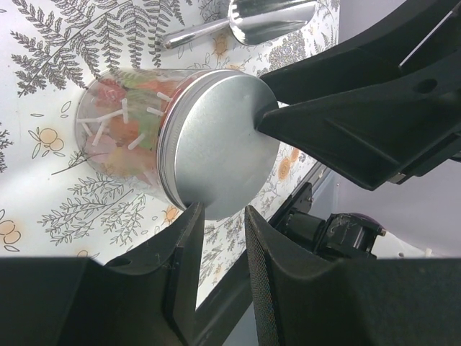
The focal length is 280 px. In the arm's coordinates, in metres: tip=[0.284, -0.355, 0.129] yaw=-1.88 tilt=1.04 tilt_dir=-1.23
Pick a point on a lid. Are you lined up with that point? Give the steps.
Lid: pixel (215, 161)
Going straight down, the gripper lands at: (114, 174)
Offset right in the picture ~ 0.005 m
Offset up in the picture ~ 0.023 m
Picture right, in the arm's axes = (cos(yaw), sin(yaw)) = (cos(-1.88), sin(-1.88)) = (-0.304, -0.953)
Picture up, in the arm's axes = (-sin(yaw), cos(yaw)) = (0.953, -0.304)
Move = offset right * picture right + offset up * picture up = 0.005 * (-0.304, -0.953) + 0.023 * (0.953, -0.304) = (0.020, -0.012) m
New position = tip + move = (0.284, -0.355) + (0.020, -0.012) = (0.304, -0.367) m
Distance to move = sqrt(0.020**2 + (-0.012)**2) = 0.023 m
Lined up (within 0.02 m)? 0.023 >= 0.02, so no
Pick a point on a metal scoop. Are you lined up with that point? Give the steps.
Metal scoop: pixel (256, 21)
Going straight down, the gripper lands at: (114, 174)
Offset right in the picture ~ 0.151 m
Offset up in the picture ~ 0.119 m
Picture right, in the arm's axes = (cos(yaw), sin(yaw)) = (cos(-1.88), sin(-1.88)) = (-0.304, -0.953)
Picture up, in the arm's axes = (-sin(yaw), cos(yaw)) = (0.953, -0.304)
Move = offset right * picture right + offset up * picture up = 0.151 * (-0.304, -0.953) + 0.119 * (0.953, -0.304) = (0.068, -0.180) m
New position = tip + move = (0.284, -0.355) + (0.068, -0.180) = (0.352, -0.535) m
Distance to move = sqrt(0.068**2 + (-0.180)**2) = 0.192 m
Lined up (within 0.02 m)? 0.192 >= 0.02, so no
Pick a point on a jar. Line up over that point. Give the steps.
Jar: pixel (171, 133)
Going straight down, the gripper lands at: (114, 174)
Offset right in the picture ~ -0.015 m (measured parallel to the ground, though from here the point appears right of the landing spot)
Offset up in the picture ~ 0.040 m
Picture right, in the arm's axes = (cos(yaw), sin(yaw)) = (cos(-1.88), sin(-1.88)) = (-0.304, -0.953)
Picture up, in the arm's axes = (-sin(yaw), cos(yaw)) = (0.953, -0.304)
Move = offset right * picture right + offset up * picture up = -0.015 * (-0.304, -0.953) + 0.040 * (0.953, -0.304) = (0.043, 0.002) m
New position = tip + move = (0.284, -0.355) + (0.043, 0.002) = (0.327, -0.353) m
Distance to move = sqrt(0.043**2 + 0.002**2) = 0.043 m
Lined up before moving (within 0.02 m)? 0.043 >= 0.02, so no
